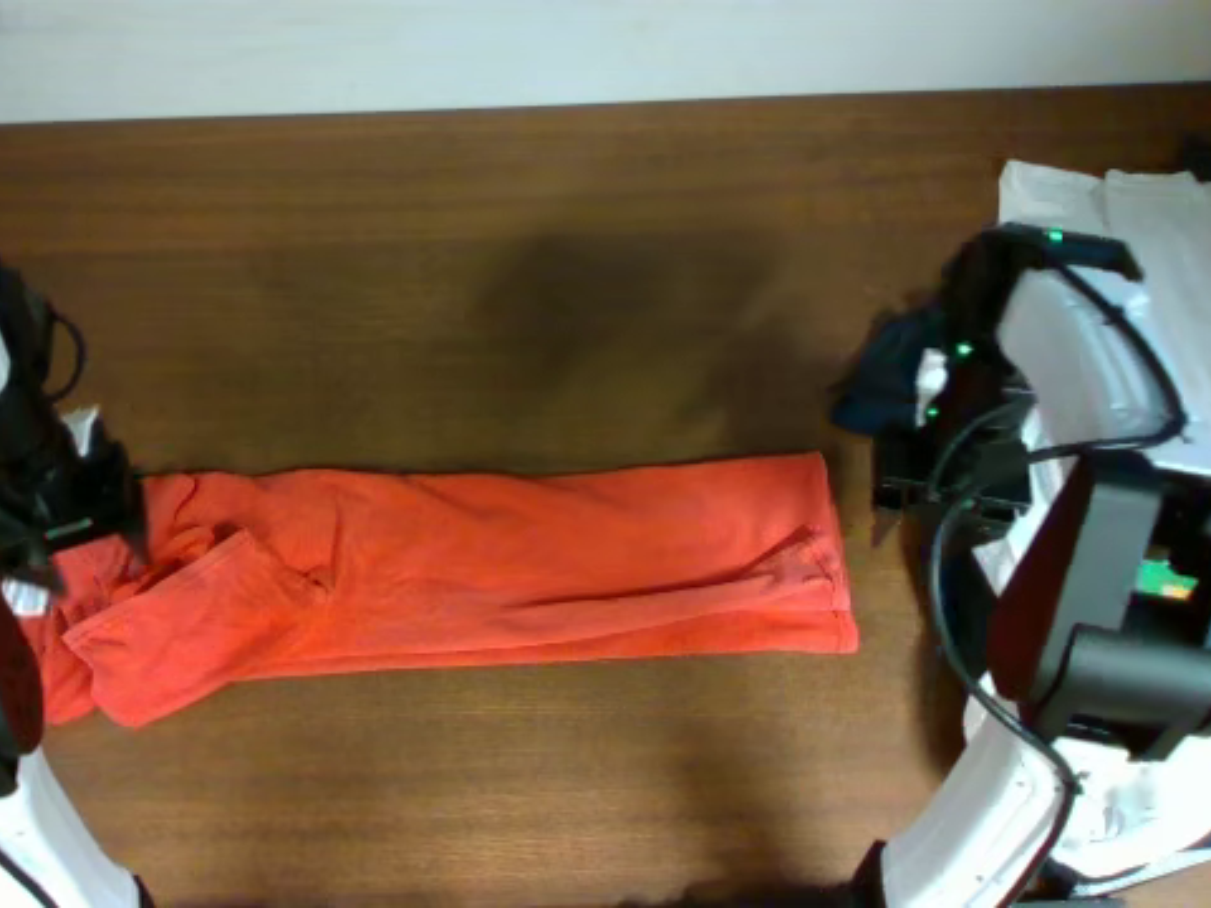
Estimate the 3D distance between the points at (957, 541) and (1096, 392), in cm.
28.8
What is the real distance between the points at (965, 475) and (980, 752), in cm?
23.3
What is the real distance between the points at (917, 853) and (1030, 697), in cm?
18.1
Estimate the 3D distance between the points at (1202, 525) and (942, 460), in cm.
25.3
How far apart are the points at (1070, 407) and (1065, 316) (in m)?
0.06
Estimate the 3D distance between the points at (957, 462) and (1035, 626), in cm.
26.8
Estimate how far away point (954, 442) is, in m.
0.76
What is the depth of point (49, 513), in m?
0.75
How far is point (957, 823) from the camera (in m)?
0.62
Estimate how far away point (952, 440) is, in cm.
76.3
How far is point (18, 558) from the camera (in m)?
0.77
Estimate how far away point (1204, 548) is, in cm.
53.3
